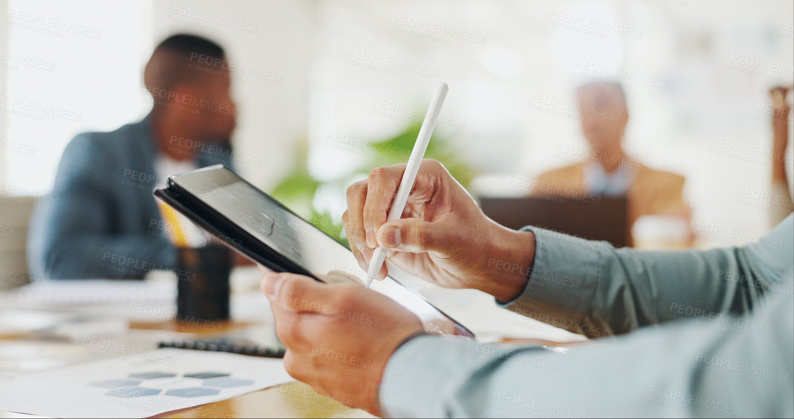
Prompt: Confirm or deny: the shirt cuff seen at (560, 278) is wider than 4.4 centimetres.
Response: Yes

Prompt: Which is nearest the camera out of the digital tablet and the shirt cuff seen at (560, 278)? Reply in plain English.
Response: Of the digital tablet and the shirt cuff seen at (560, 278), nearest the camera position is the digital tablet.

